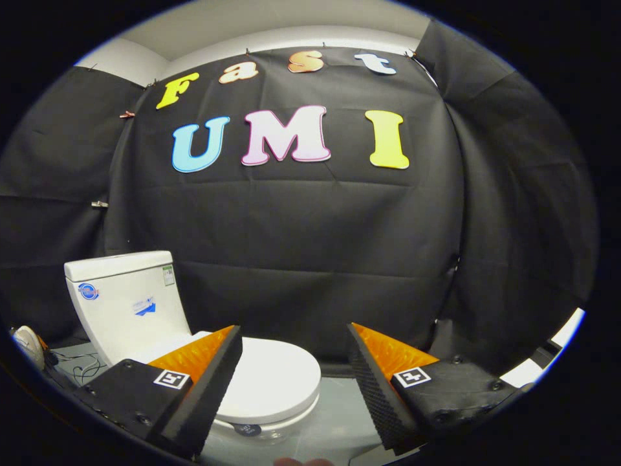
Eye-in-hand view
Query: camera to point <452, 281> longer than camera to point <152, 268>?
Result: Yep.
Query: What's the camera depth reading for point <414, 307>? Reply in plain English.
Result: From the viewpoint of this photo, point <414, 307> is 68.5 centimeters away.
Query: How much distance separates the camera from point <176, 265>? Reply in plain English.
Result: Seen from the camera, point <176, 265> lies at a depth of 80.8 centimeters.
Query: Point <148, 200> — depth? Reply in plain English.
Result: The depth of point <148, 200> is 85.2 centimeters.
